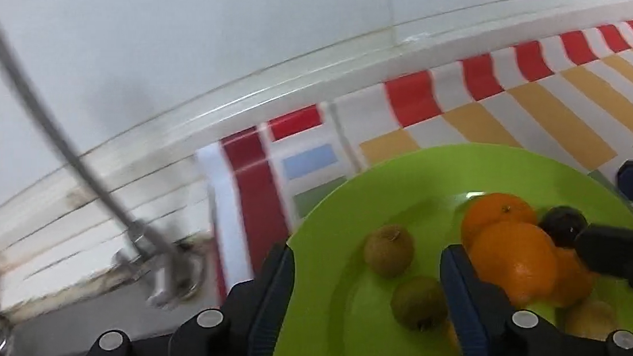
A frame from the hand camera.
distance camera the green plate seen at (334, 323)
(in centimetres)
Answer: 16.8 cm.
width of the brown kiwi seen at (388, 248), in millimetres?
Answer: 28 mm.
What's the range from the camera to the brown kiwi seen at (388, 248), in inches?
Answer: 7.1 in.
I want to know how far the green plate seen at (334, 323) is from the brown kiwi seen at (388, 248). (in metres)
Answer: 0.049 m.
